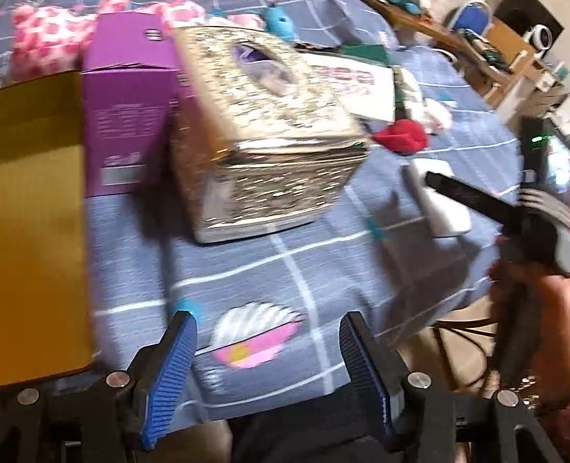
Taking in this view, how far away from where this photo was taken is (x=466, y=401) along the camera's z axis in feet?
0.226

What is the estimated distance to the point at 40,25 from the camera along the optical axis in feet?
0.650

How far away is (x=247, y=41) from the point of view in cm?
22.8

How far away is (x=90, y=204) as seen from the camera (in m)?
0.220

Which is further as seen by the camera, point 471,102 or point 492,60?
point 492,60

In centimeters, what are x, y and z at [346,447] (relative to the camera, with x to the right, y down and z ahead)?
(5.1, 17.3, 21.2)

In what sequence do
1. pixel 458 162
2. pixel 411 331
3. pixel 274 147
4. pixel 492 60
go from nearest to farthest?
pixel 274 147
pixel 411 331
pixel 458 162
pixel 492 60

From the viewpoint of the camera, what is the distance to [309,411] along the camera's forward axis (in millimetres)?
253

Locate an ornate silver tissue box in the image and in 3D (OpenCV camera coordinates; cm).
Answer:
[264, 133], at (-1.1, -5.4, 17.0)

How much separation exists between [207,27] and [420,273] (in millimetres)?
297

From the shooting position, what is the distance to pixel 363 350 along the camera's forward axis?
9.2 centimetres

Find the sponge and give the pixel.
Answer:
[440,201]

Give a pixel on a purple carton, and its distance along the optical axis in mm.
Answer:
(129, 102), 171 mm

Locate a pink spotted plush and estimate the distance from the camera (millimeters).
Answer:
(56,29), 210 millimeters

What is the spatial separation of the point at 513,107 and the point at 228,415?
2735 mm

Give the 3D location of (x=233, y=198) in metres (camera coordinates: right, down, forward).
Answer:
(-0.031, -0.020, 0.191)

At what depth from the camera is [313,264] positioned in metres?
0.252

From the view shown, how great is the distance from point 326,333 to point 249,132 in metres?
0.161

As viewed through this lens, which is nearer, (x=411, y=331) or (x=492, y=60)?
(x=411, y=331)

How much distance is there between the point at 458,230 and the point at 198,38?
32.0cm

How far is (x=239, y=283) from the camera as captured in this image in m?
0.225
